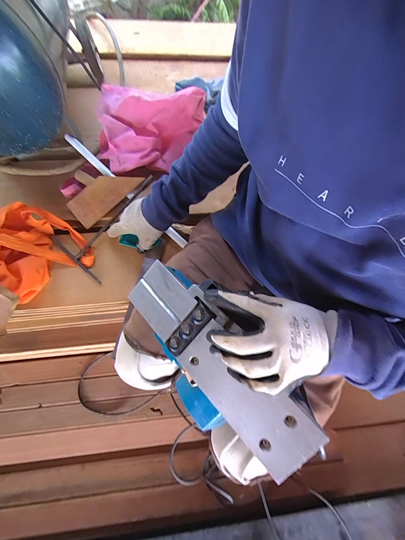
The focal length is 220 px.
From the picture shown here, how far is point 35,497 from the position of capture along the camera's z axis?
643 mm

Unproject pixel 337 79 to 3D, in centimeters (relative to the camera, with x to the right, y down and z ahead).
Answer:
(9.7, -13.7, 15.9)

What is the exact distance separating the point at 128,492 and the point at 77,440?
8.37 inches

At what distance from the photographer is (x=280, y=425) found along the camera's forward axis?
0.771ft

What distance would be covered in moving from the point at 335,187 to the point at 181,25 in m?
1.112

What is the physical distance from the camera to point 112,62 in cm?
83.9

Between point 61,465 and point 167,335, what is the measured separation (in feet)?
2.448

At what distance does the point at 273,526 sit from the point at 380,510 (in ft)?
1.032

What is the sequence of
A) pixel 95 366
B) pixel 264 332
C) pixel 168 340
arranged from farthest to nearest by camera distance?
pixel 95 366, pixel 168 340, pixel 264 332

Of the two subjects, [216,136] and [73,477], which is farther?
[73,477]

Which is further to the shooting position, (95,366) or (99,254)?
(95,366)

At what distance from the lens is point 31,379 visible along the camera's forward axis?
0.725 m

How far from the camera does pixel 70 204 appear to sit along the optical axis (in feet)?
1.840

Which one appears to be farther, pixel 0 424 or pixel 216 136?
pixel 0 424

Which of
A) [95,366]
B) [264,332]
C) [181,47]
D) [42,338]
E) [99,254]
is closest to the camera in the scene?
[264,332]

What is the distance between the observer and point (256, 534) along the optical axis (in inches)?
23.57

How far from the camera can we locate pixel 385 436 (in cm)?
79.0

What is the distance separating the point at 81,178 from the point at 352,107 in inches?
24.02

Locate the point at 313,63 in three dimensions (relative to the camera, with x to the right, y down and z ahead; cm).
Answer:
(8.3, -15.4, 16.5)

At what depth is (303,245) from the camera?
0.896 feet

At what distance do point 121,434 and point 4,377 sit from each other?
43.2 centimetres

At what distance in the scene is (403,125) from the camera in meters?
0.141

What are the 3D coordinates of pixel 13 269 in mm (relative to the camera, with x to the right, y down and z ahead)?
(-423, -1, 495)
